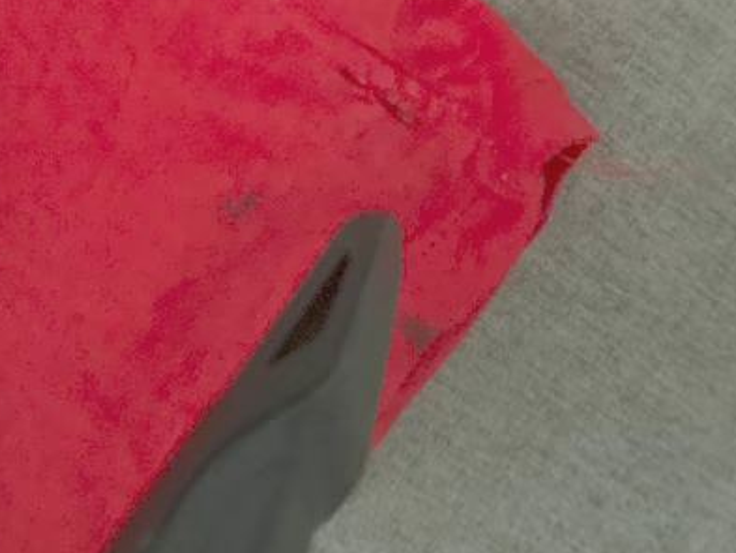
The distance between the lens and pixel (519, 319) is 7 in.
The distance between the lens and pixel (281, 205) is 7 in.
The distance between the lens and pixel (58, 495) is 7 in.
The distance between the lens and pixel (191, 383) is 7 in.
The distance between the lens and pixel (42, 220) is 7 in.
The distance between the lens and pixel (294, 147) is 6 in.
